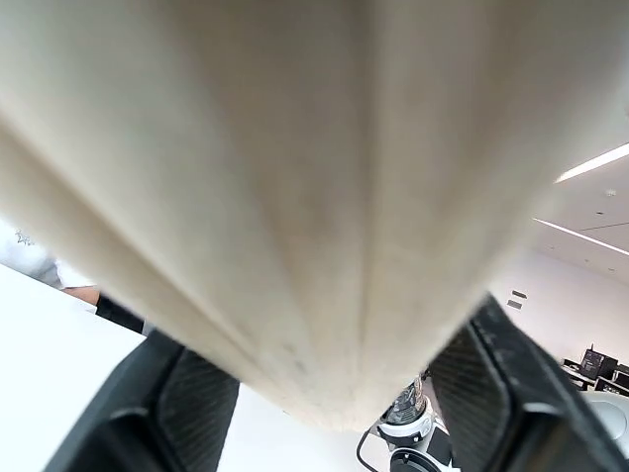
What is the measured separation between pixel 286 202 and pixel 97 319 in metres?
0.833

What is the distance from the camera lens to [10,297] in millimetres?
646

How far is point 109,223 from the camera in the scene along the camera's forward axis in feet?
0.214

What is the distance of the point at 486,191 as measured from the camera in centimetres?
6.4

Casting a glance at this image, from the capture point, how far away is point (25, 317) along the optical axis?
596 millimetres

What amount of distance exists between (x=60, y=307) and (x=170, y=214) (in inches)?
33.40

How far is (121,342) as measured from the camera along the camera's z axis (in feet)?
2.087

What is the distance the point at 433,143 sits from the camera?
0.062 metres

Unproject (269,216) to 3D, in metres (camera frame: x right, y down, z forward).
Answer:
(-0.008, -0.003, 0.052)

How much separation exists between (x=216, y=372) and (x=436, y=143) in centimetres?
6.6

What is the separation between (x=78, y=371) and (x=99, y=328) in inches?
7.03

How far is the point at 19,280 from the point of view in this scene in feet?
2.416

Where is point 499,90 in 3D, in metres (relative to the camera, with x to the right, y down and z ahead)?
(0.048, -0.038, 0.080)

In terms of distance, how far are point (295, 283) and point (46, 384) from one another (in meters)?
0.605

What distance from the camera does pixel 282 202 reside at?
0.053 m

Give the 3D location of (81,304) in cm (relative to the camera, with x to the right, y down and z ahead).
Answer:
(-56.2, 16.6, 73.9)

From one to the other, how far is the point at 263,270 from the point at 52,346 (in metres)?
0.699

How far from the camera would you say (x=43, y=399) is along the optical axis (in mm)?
419
